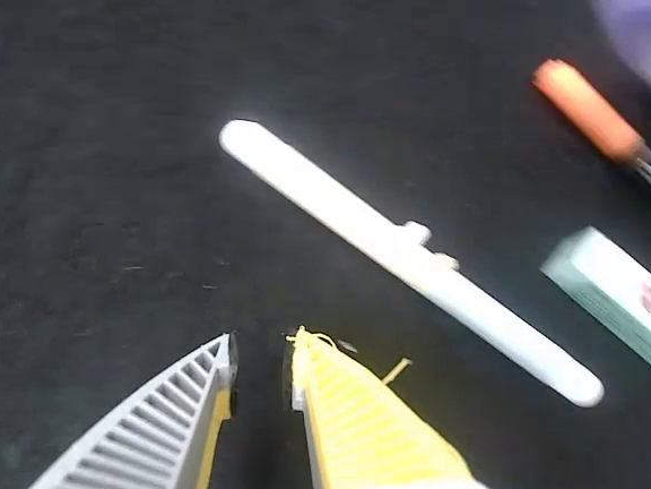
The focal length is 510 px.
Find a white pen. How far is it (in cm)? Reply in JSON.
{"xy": [395, 246], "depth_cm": 15.7}
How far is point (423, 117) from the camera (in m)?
0.182
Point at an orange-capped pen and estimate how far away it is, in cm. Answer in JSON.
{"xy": [557, 79], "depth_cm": 18.8}
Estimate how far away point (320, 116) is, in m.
0.175
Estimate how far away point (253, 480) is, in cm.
14.2
